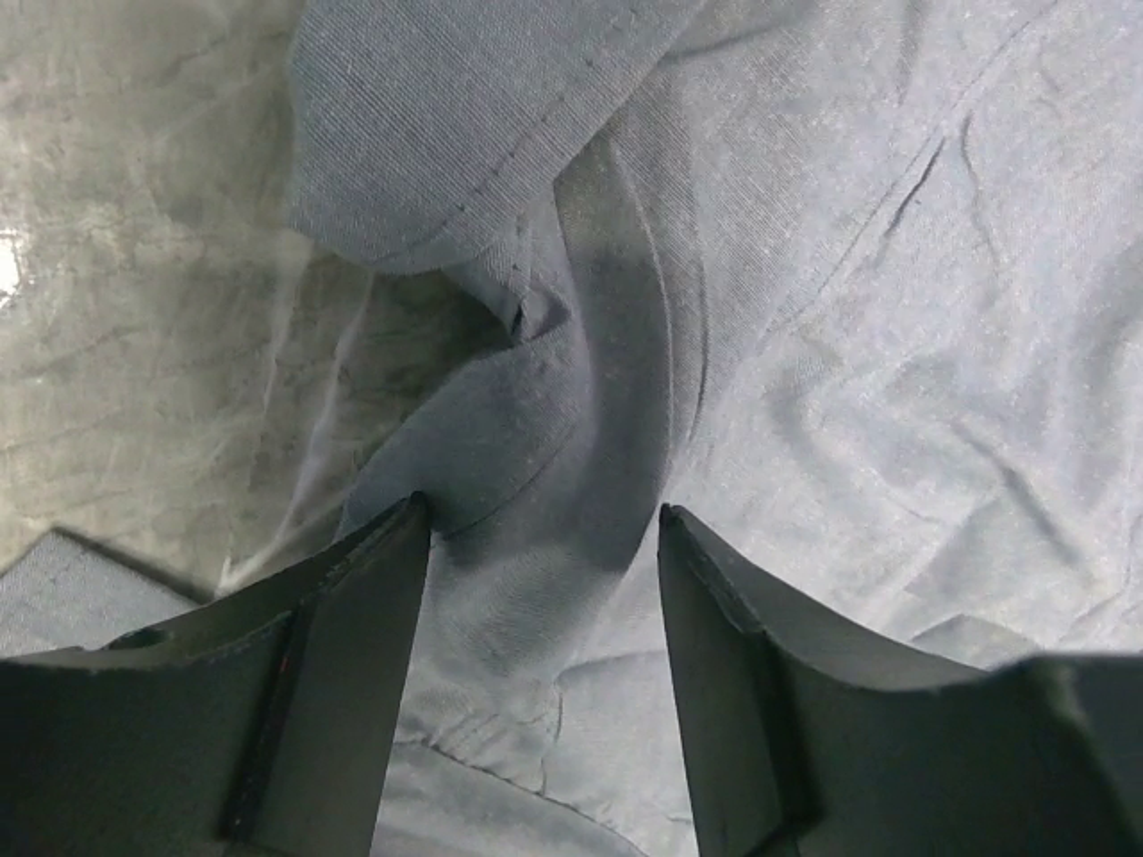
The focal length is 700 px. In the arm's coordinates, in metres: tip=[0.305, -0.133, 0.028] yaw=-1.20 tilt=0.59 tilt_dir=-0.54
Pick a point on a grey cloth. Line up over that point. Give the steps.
Grey cloth: pixel (804, 254)
Spot straight below the gripper: (527, 498)
Gap right in the image ≈ 0.075 m
Gap up in the image ≈ 0.044 m
Image right, in the arm's axes = (cos(yaw), sin(yaw)) = (cos(-1.20), sin(-1.20)) = (0.362, -0.932)
Image up, in the arm's axes = (-sin(yaw), cos(yaw)) = (0.932, 0.362)
Move = gap right · image right + gap up · image up = 0.075 · (0.362, -0.932) + 0.044 · (0.932, 0.362) = (0.068, -0.054) m
Goal = tip + move = (0.305, -0.133) + (0.068, -0.054) = (0.373, -0.187) m
Length of the move = √(0.068² + (-0.054)²) = 0.087 m
Lined up to begin with (within 0.02 m)? 0.087 ≥ 0.02, so no
